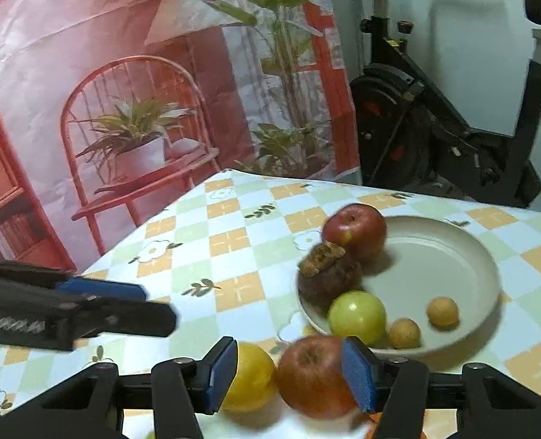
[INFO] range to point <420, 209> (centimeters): 42.9
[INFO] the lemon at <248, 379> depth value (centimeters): 22.1
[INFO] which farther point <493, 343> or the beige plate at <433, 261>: beige plate at <433, 261>
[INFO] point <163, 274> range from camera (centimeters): 43.5
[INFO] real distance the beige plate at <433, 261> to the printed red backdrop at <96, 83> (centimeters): 83.0
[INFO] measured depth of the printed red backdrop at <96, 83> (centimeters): 77.2
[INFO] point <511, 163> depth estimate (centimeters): 79.4
